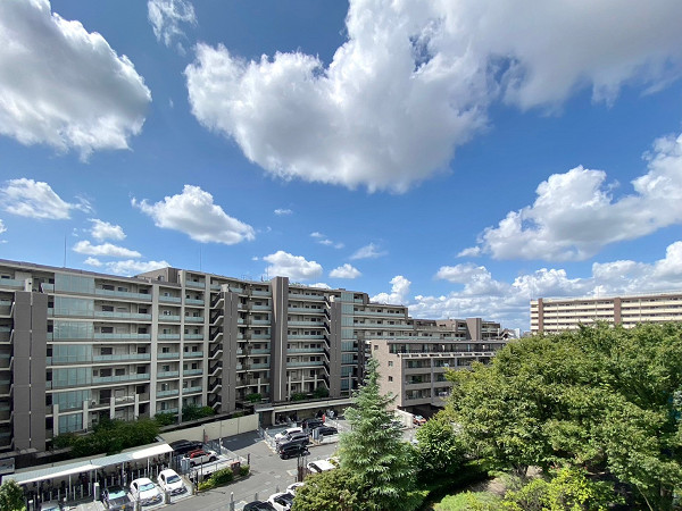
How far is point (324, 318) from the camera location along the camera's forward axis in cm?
5628

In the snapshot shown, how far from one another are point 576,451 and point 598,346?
348 inches

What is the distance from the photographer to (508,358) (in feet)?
98.4

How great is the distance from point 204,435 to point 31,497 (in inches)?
551

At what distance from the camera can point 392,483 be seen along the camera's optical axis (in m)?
20.8

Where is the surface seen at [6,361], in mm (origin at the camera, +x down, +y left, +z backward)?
(8845, 27859, -29422)

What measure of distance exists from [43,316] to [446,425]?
3448cm

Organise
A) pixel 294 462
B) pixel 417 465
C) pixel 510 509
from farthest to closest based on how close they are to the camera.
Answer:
pixel 294 462 → pixel 417 465 → pixel 510 509

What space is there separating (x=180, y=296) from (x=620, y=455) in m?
41.7

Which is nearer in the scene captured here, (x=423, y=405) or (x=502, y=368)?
(x=502, y=368)

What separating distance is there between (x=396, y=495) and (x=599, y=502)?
405 inches

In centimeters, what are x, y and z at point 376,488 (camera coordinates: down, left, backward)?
(1326, -203, -2006)

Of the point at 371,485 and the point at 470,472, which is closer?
the point at 371,485

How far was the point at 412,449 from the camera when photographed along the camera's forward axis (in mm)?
23891

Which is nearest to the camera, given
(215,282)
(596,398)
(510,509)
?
(510,509)

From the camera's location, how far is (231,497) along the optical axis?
80.0 feet

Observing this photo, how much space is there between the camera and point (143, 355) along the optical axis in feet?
125

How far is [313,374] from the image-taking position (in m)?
54.1

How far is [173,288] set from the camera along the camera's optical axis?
1647 inches

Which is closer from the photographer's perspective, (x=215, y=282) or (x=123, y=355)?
(x=123, y=355)

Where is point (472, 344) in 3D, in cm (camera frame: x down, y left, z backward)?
(1518, -2234, -6016)

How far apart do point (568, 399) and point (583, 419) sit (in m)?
1.15

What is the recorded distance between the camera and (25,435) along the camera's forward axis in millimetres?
28484
